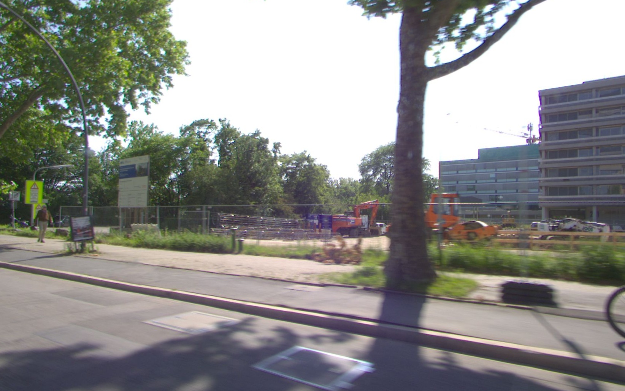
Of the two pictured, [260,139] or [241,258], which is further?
[260,139]

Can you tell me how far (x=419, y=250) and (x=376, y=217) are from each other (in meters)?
54.3

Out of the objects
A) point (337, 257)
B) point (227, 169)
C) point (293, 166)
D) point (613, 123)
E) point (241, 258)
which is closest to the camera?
point (337, 257)

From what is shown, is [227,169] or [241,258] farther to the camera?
[227,169]

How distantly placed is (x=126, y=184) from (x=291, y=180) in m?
20.5

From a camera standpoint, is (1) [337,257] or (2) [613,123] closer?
(1) [337,257]

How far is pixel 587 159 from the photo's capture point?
7157cm

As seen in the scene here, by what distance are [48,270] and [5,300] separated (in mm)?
4016

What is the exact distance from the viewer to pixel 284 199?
143ft

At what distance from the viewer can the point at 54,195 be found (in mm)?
49438

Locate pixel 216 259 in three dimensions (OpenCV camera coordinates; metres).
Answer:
(-3.31, 2.13, 12.94)

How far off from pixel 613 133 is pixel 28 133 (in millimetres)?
93070

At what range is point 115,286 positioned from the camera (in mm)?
8702

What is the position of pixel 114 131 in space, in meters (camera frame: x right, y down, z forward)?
(-10.62, -3.31, 20.34)

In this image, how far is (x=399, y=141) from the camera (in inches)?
318

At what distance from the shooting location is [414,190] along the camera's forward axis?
784 cm

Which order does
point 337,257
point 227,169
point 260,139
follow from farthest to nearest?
point 260,139 → point 227,169 → point 337,257

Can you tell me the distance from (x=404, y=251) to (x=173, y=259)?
28.2 ft

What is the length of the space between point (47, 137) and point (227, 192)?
14.6 metres

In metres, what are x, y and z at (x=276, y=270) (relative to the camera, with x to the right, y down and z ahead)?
(-0.99, 2.00, 10.33)

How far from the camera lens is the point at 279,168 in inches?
1847

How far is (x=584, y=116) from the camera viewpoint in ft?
241

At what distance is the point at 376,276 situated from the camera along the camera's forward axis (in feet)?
26.1
